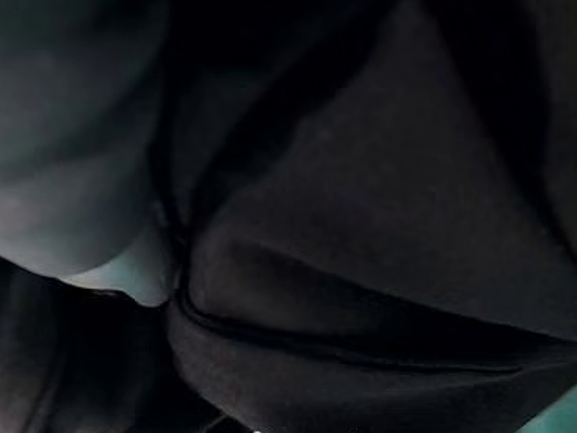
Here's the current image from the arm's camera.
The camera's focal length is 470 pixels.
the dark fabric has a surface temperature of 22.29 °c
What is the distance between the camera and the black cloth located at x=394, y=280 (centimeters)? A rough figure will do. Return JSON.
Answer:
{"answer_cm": 8}
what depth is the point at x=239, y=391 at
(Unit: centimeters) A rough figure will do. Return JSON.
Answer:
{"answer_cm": 9}
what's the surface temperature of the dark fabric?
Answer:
22.29 °c
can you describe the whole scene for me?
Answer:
it's a dim close-up of dark, black-looking fabric with soft folds and a seam or cord-like line running across the lower part. a smooth, pale grey-green shape sits at the left edge, and there's a bit of teal in the bottom right corner.
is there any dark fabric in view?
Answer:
yes, there is
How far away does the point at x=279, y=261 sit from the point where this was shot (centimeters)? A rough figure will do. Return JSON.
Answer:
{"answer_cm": 8}
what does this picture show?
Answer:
a dark, close-up view of folded black fabric with a pale greenish shape along the left side.
